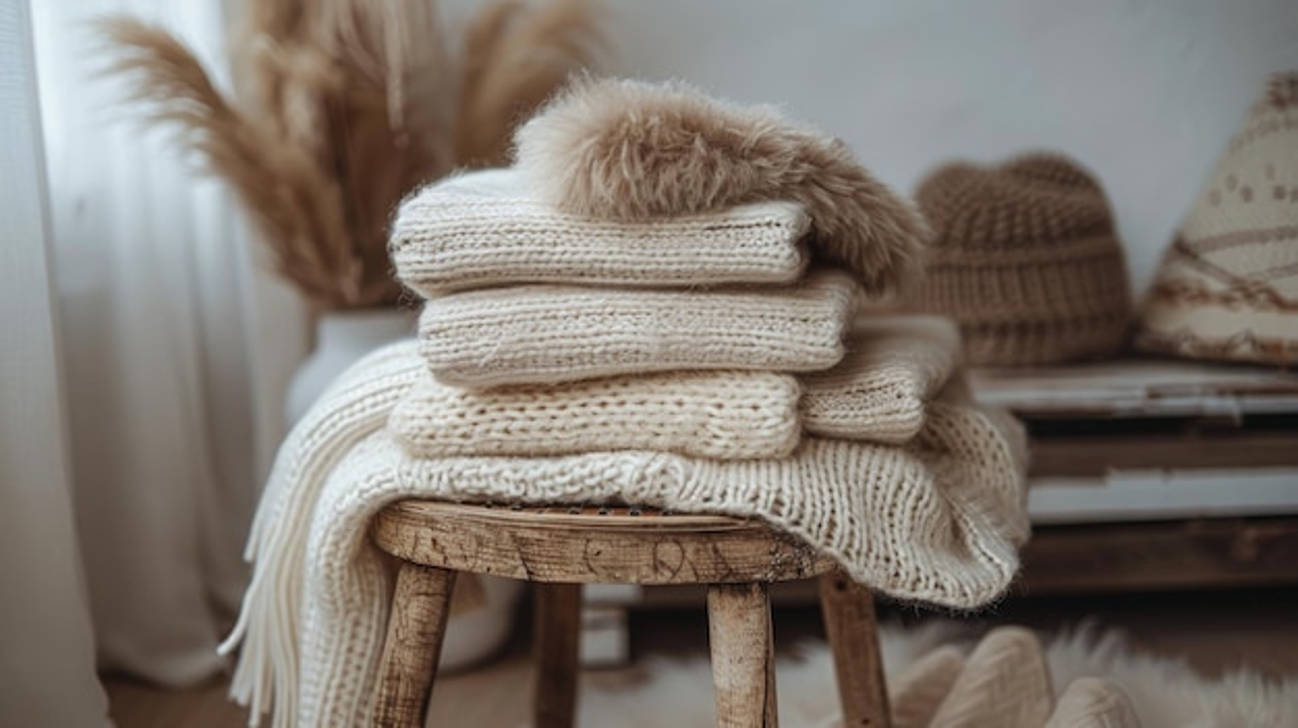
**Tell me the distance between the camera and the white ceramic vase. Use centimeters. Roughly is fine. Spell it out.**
one hundred ninety-eight centimetres

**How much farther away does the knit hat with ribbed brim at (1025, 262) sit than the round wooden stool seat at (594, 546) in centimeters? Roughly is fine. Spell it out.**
eighty-nine centimetres

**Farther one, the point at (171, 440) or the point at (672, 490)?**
the point at (171, 440)

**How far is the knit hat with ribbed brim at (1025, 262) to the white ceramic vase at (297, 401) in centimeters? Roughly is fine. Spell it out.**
seventy-five centimetres

